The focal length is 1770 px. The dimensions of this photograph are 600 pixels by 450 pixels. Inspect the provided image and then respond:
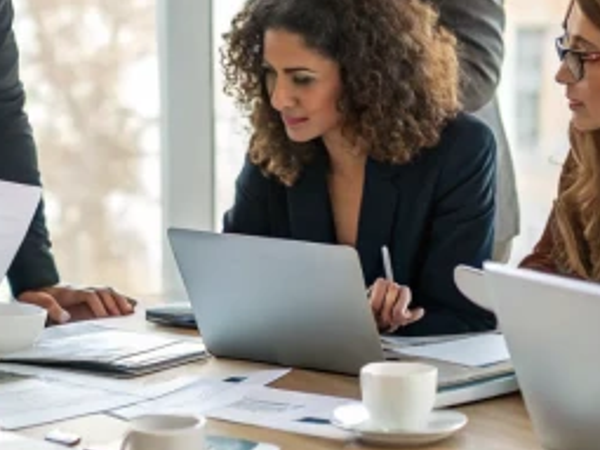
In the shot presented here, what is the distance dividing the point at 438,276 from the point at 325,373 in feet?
1.52

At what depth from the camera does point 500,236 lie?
3.56m

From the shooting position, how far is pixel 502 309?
1.92 meters

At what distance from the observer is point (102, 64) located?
15.7ft

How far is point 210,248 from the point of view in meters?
2.42

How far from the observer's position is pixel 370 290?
265cm

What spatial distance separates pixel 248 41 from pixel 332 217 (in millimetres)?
350

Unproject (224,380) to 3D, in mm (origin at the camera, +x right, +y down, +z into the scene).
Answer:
(-98, 204, 2344)

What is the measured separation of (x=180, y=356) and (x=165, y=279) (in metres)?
2.44

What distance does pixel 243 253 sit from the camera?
2.38 meters

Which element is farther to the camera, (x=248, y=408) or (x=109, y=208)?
(x=109, y=208)

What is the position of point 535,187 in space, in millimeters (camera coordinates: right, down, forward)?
(608, -97, 4563)

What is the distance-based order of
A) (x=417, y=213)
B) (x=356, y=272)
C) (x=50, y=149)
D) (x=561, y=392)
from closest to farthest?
(x=561, y=392), (x=356, y=272), (x=417, y=213), (x=50, y=149)

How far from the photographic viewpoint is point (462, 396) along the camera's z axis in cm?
221

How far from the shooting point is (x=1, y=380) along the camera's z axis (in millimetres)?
2364

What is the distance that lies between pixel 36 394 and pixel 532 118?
99.7 inches

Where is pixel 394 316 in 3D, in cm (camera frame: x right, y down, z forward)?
(14, 13, 256)

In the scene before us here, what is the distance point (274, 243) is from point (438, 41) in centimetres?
85

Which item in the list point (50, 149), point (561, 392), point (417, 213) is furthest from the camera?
point (50, 149)

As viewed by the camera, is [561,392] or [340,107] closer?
[561,392]

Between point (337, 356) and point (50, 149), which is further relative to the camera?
point (50, 149)

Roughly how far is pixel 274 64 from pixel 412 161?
0.28 metres

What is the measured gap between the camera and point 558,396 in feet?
6.14
